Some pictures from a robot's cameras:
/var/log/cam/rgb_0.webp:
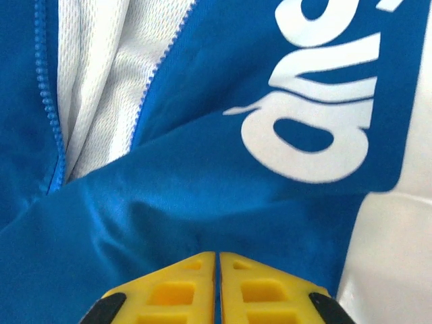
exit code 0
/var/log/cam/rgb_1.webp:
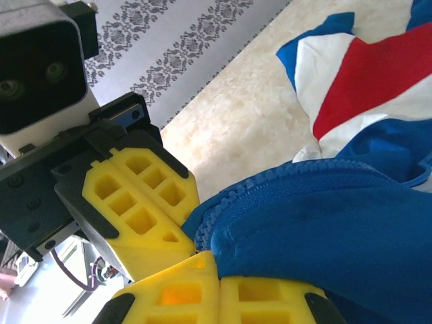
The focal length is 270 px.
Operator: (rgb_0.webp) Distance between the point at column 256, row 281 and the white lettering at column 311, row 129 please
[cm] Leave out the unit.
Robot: 6.3
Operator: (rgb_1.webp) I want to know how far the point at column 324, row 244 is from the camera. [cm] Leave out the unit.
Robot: 6.8
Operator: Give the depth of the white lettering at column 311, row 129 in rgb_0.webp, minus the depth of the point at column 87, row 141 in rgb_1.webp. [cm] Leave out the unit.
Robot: -2.8
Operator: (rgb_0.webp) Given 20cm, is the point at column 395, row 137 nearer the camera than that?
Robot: yes
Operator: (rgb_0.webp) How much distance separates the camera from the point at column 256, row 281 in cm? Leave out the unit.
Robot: 7.1
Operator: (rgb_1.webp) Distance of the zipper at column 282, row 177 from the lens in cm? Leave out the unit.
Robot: 8.2
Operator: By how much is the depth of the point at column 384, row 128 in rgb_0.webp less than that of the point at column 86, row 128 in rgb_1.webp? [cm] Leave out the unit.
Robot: 3.9
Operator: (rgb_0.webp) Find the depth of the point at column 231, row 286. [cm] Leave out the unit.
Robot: 6.7
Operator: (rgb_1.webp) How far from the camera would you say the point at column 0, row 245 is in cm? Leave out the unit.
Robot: 99.9
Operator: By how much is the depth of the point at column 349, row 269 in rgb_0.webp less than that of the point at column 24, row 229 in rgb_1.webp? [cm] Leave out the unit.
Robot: 2.5
